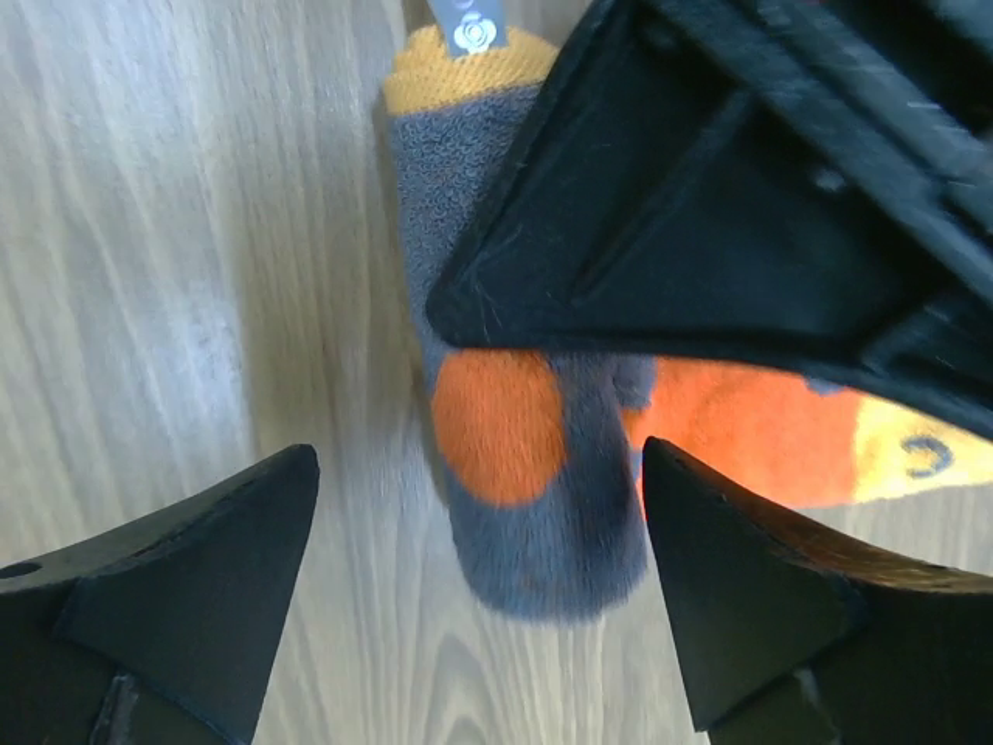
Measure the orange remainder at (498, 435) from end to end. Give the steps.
Physical size ≈ 3.5 cm
Endpoints: (498, 351), (498, 506)
Size in pixels = 506 − 351 = 155 px
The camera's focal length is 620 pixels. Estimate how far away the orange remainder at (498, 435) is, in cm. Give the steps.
Distance from the camera = focal length × physical size / size in pixels = 620 × 3.5 / 155 = 14.0 cm
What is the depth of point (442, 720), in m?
0.204
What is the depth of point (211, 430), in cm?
15.9
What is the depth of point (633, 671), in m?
0.214
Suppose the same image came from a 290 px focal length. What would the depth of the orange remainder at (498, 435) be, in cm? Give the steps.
Distance from the camera = focal length × physical size / size in pixels = 290 × 3.5 / 155 = 6.5 cm
